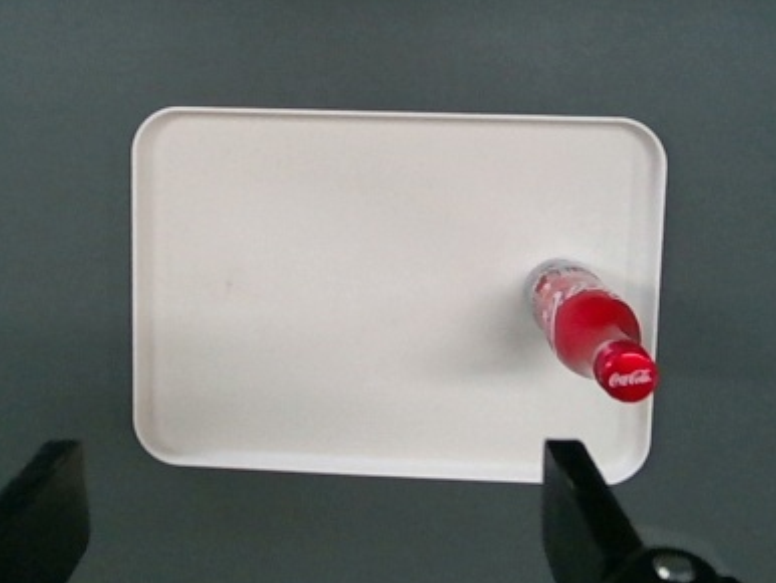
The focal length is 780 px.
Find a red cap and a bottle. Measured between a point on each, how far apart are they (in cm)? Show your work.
Red cap: at (624, 368), depth: about 35.9 cm
Bottle: at (590, 326), depth: about 39.9 cm
Gap in the image plane: about 1.3 cm
Depth gap = 39.9 - 35.9 = 4.0 cm
Straight-line distance = sqrt(gap in the image plane^2 + depth gap^2) = sqrt(1.3^2 + 4.0^2) = 4.2 cm
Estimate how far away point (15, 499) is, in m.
0.117
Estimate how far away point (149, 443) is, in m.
0.582
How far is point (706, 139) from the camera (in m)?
0.546
